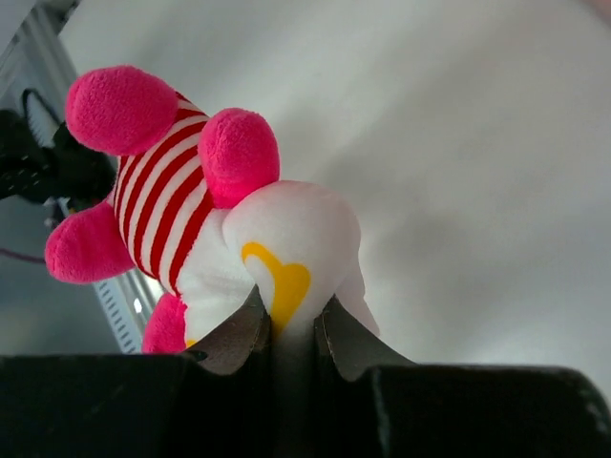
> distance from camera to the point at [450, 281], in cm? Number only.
31.0
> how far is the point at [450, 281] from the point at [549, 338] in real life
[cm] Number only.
8.1
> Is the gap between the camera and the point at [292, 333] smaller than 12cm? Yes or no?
yes
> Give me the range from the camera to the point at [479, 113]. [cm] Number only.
29.9
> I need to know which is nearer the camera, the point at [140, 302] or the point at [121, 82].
point at [121, 82]
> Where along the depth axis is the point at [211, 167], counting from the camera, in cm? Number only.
13.0
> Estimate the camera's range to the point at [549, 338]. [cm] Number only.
27.9
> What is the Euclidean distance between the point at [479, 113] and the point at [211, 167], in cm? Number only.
25.3
